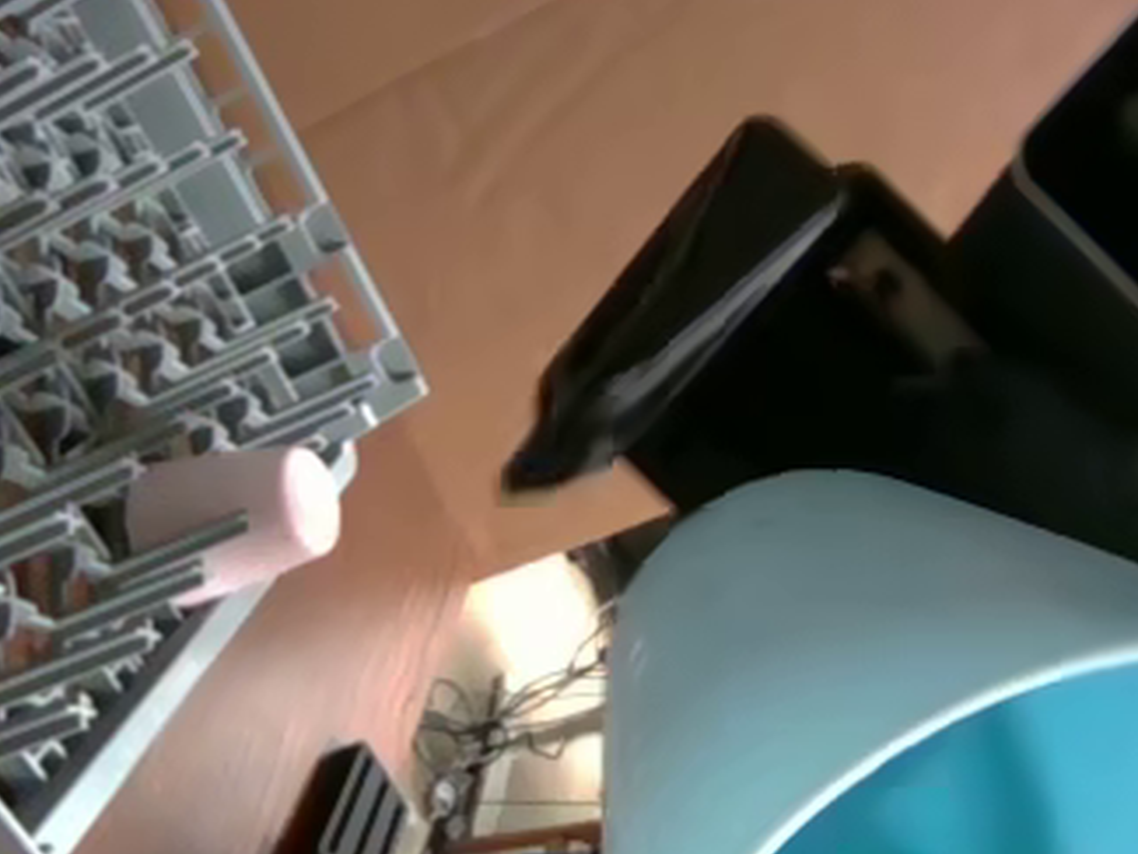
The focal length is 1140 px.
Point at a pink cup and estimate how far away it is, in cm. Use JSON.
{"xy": [295, 502], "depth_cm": 55.8}
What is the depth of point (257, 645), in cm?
67.4
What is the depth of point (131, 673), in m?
0.53
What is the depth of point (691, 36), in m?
0.82
